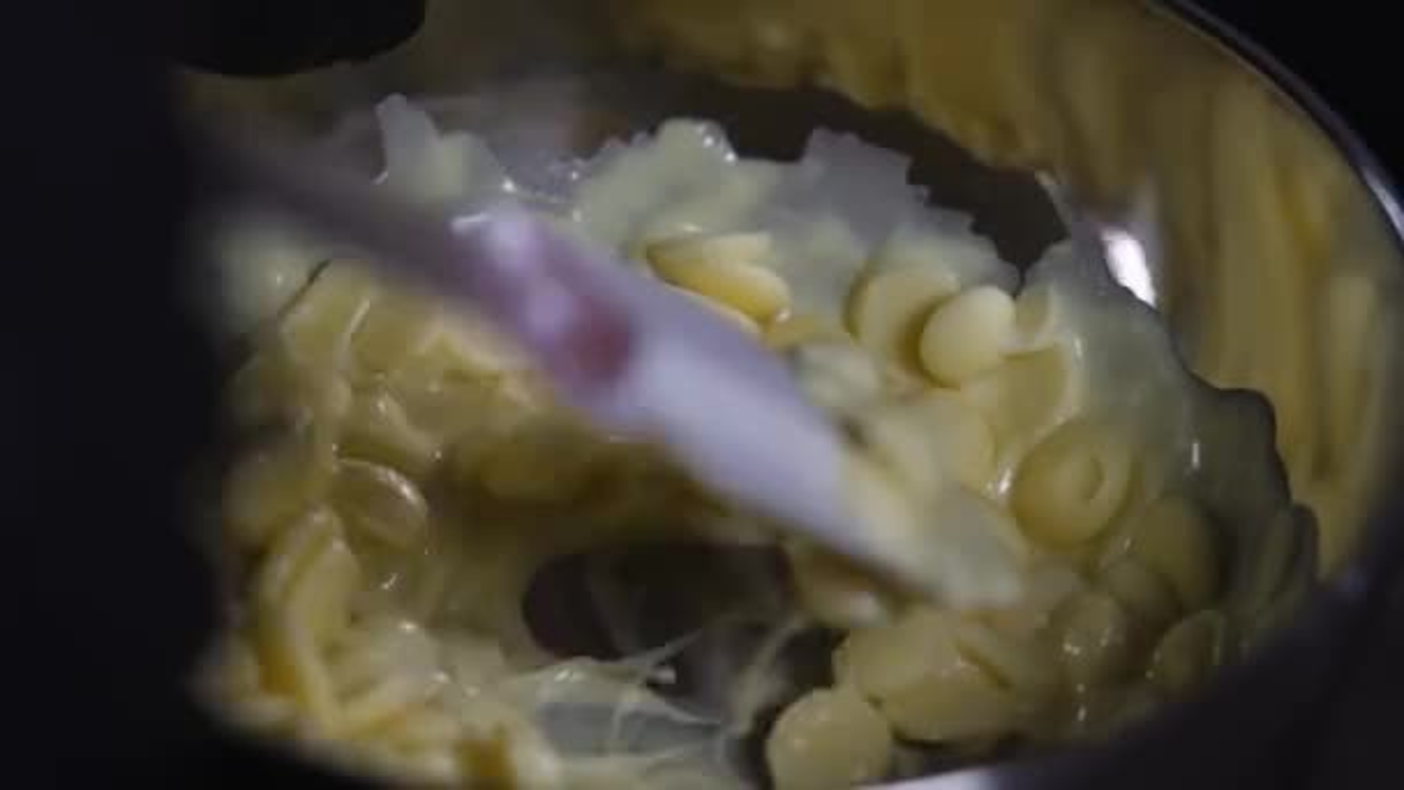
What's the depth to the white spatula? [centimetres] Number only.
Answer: 60.9
